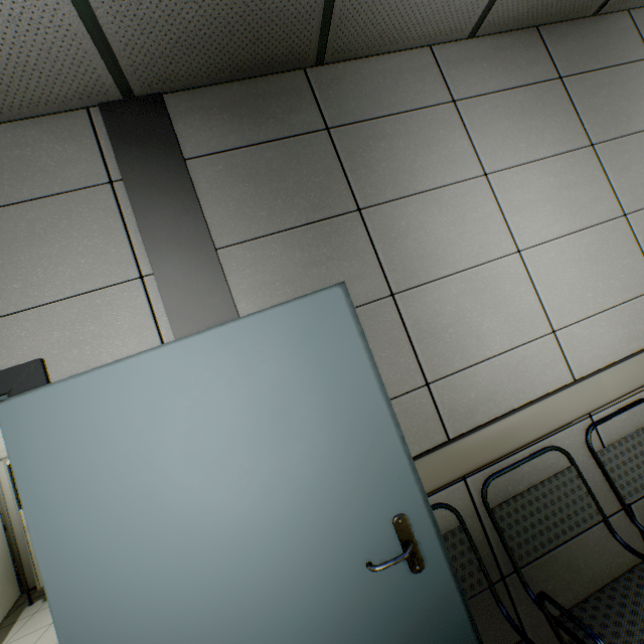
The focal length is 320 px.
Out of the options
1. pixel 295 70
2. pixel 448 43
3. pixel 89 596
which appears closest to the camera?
pixel 89 596

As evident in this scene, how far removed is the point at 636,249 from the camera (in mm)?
1969

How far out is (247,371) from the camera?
4.35ft

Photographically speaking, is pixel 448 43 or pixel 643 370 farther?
pixel 448 43

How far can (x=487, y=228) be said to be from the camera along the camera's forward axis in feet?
5.98

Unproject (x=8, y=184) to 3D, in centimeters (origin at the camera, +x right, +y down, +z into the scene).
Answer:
(-142, -62, 146)

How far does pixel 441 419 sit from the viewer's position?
63.5 inches

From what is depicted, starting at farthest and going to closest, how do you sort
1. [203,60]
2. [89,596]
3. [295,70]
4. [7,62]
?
[295,70] > [203,60] > [7,62] > [89,596]

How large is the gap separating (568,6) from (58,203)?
3148mm

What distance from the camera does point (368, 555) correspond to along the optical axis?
1.28 metres

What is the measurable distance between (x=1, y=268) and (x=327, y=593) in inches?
75.6

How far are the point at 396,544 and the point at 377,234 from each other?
1.42 metres

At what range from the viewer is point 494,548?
5.11 feet

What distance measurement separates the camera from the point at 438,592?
1280 mm

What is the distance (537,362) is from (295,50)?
2.07 meters

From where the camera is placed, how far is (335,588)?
4.11 ft

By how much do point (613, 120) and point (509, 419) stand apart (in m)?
2.09

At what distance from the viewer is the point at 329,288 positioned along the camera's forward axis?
54.9 inches

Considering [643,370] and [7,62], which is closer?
[7,62]

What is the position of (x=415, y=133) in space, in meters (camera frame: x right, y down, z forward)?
(0.53, -1.08, 1.84)

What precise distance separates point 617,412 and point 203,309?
2197mm

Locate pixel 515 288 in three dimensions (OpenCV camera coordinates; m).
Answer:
(1.08, -0.19, 1.79)
